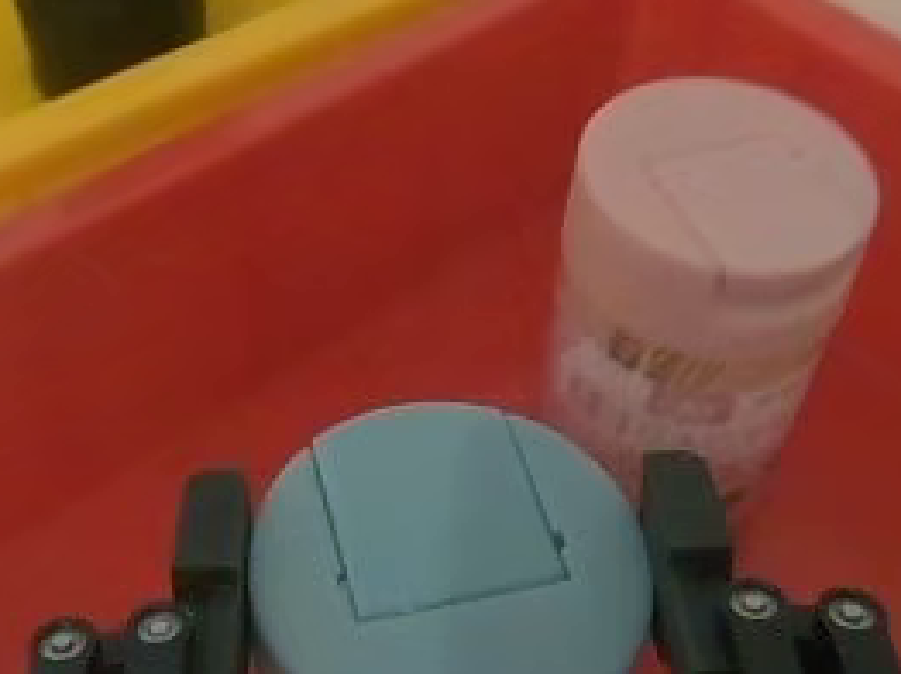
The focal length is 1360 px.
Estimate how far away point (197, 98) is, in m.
0.255
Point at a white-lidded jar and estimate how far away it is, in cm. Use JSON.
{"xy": [720, 218], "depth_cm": 21.4}
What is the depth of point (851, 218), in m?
0.214
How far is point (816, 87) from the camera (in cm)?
27.8
